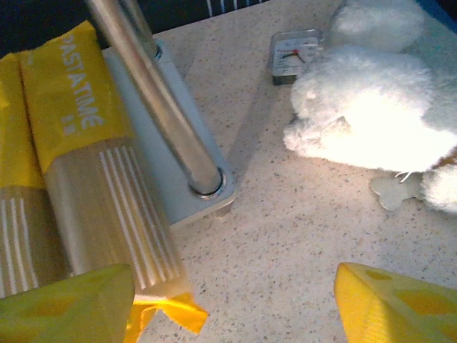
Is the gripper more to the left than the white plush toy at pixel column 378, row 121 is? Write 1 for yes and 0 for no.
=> 1
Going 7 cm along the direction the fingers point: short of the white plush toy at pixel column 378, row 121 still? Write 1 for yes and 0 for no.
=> 1
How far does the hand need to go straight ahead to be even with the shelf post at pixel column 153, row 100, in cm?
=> I'd say 5.7 cm.
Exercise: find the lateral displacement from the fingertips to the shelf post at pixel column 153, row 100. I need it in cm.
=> It comes to 3.5 cm left.
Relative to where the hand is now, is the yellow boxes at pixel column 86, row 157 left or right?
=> Hmm, left.
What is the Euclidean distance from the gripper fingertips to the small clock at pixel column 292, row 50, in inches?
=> roughly 11.9 in
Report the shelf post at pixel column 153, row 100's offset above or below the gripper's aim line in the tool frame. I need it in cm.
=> Move 4.7 cm up.
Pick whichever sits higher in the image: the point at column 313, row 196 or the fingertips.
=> In the image, the point at column 313, row 196 appears higher than the fingertips.
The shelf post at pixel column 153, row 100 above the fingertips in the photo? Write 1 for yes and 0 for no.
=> 1.
